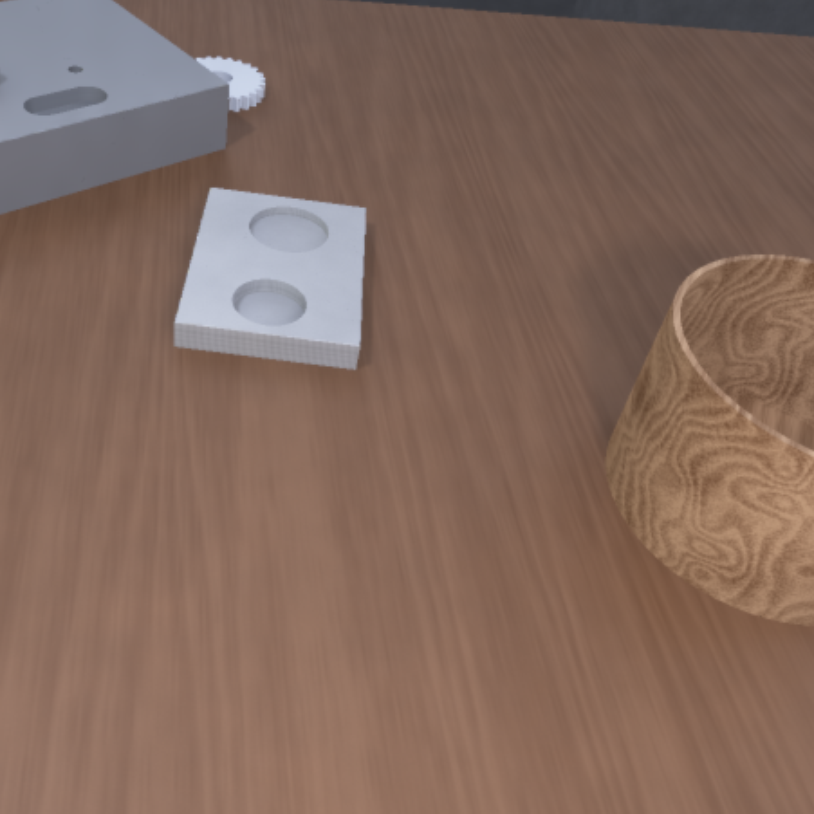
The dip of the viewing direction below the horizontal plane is 43 deg.
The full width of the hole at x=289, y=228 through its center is 0.04 m.
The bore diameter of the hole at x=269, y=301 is 0.04 m.
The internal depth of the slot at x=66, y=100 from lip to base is 0.01 m.
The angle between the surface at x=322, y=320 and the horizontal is 0 deg.
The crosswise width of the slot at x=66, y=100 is 0.02 m.
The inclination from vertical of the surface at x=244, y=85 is 89 deg.
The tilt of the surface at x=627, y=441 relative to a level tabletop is 90 deg.
